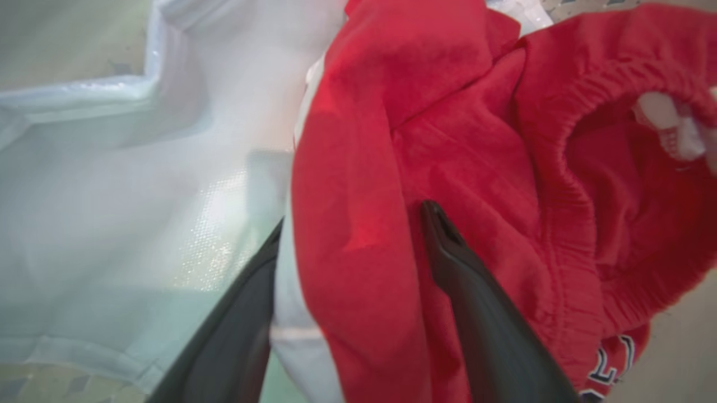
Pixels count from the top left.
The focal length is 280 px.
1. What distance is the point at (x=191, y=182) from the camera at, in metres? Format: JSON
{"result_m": 0.111}
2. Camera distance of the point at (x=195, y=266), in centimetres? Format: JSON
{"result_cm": 11.7}
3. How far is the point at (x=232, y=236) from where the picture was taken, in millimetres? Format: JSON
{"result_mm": 123}
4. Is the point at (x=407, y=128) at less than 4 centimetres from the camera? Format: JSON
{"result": false}
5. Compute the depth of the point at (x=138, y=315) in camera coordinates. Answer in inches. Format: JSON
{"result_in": 4.2}
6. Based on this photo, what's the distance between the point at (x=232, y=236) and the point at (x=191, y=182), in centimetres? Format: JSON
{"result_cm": 2.9}
